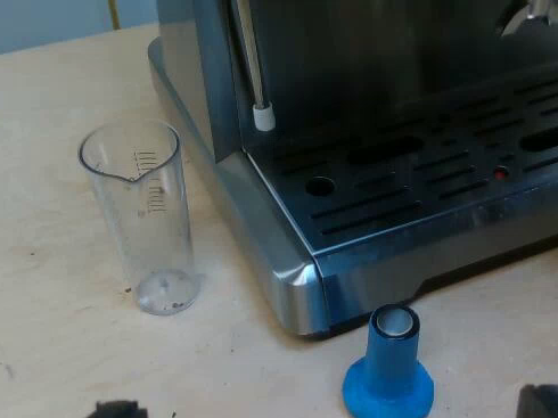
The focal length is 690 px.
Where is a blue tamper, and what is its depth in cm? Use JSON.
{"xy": [388, 386], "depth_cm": 35.9}
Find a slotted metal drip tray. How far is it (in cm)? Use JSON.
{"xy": [345, 188], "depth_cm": 43.0}
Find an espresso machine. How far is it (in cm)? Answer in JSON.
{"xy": [384, 147], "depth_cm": 46.2}
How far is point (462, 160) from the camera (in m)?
0.449
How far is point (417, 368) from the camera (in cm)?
38.0
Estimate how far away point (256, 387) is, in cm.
39.7
